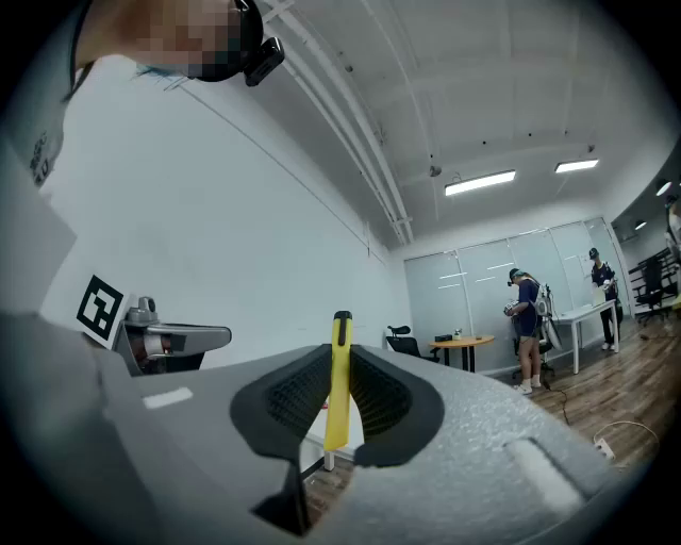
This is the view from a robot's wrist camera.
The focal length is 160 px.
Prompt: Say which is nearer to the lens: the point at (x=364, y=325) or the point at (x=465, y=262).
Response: the point at (x=364, y=325)

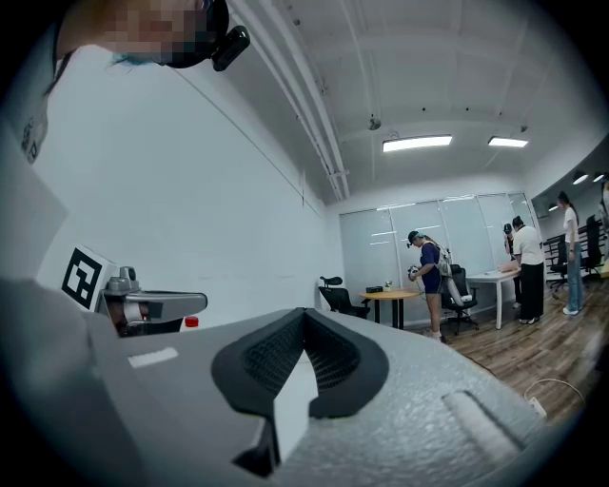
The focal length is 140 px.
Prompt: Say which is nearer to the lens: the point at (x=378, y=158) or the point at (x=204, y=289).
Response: the point at (x=204, y=289)

